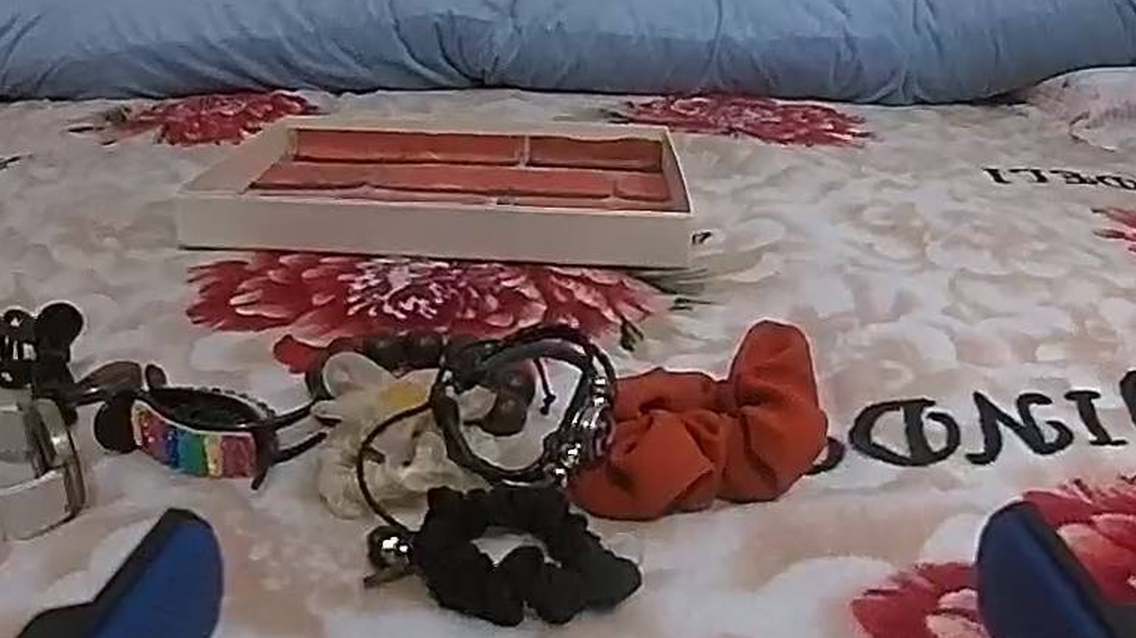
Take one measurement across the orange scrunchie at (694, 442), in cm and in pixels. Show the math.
True size ≈ 7.4 cm
Edges: (611, 446), (818, 399)
Size in pixels = √((818 − 611)² + (446 − 399)²) = 212 px
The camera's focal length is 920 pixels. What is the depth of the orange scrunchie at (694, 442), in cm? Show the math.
Distance = focal length × true size ÷ size in pixels = 920 × 7.4 ÷ 212 = 32.1 cm
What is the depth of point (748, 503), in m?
0.304
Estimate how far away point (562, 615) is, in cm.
23.1
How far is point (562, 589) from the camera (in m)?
0.234
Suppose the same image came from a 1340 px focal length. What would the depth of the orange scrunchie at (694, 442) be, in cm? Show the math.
Distance = focal length × true size ÷ size in pixels = 1340 × 7.4 ÷ 212 = 46.8 cm
